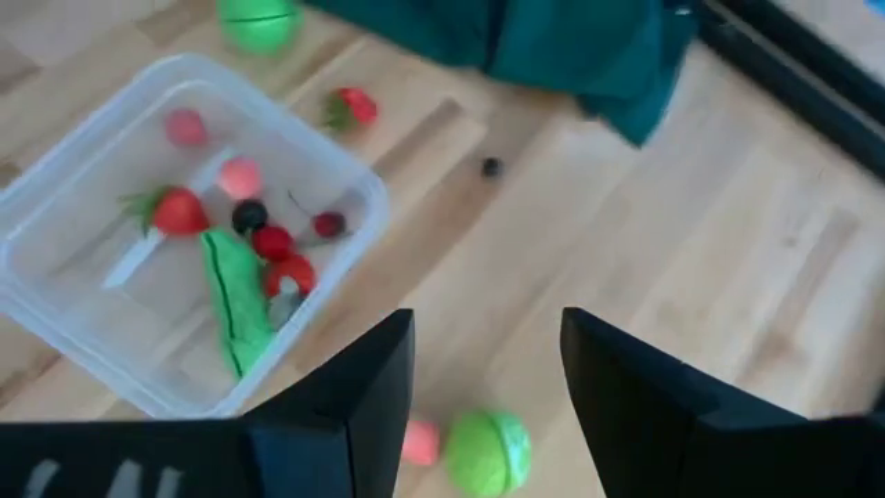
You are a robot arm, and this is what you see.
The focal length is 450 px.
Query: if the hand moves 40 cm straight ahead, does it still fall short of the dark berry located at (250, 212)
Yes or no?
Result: No
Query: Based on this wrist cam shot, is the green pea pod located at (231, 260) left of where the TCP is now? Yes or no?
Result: Yes
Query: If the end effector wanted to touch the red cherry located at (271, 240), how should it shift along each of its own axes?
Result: Left 12.8 cm; down 4.2 cm; forward 18.2 cm
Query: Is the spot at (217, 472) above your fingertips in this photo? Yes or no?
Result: No
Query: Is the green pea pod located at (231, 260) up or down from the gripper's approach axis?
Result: Down
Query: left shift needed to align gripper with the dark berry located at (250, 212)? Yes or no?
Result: Yes
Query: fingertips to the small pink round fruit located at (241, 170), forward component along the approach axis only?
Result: Approximately 22.4 cm
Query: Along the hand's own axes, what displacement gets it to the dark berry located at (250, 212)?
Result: Left 14.4 cm; down 2.6 cm; forward 19.3 cm
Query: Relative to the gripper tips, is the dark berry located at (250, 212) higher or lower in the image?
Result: Higher
